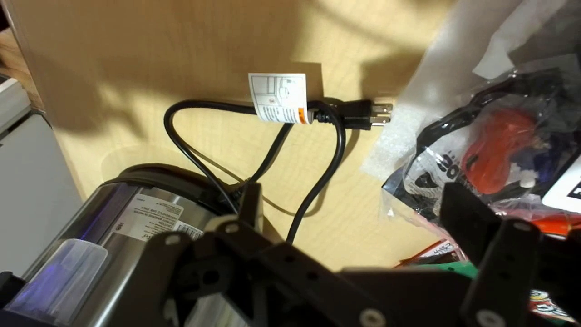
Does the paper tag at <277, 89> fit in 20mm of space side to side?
No.
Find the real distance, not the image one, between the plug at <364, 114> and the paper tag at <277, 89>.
77mm.
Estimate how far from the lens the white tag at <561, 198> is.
247mm.
